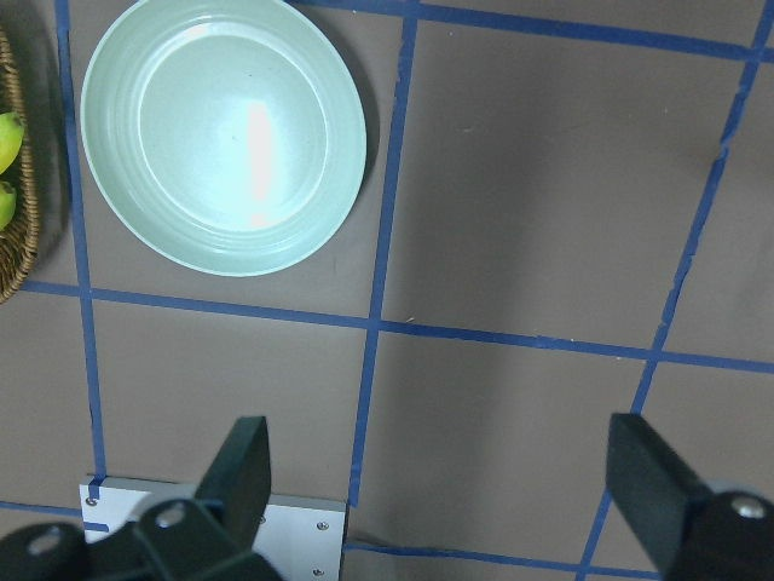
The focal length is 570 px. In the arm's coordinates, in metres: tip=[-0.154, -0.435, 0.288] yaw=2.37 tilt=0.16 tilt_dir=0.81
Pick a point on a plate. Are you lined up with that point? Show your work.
Plate: pixel (224, 124)
Going straight down, the gripper lands at: (418, 204)
Error right in the image: about -0.138 m
Error up in the image: about 0.062 m
Image right, in the arm's axes = (cos(yaw), sin(yaw)) = (cos(2.37), sin(2.37)) = (-0.717, 0.697)
Image up, in the arm's axes = (-sin(yaw), cos(yaw)) = (-0.697, -0.717)
Move = error right * image right + error up * image up = -0.138 * (-0.717, 0.697) + 0.062 * (-0.697, -0.717) = (0.056, -0.141) m
Goal = tip + move = (-0.154, -0.435) + (0.056, -0.141) = (-0.098, -0.576) m
Length of the move = sqrt(0.056^2 + (-0.141)^2) = 0.152 m
Lined up (within 0.02 m)? 0.152 >= 0.02, so no
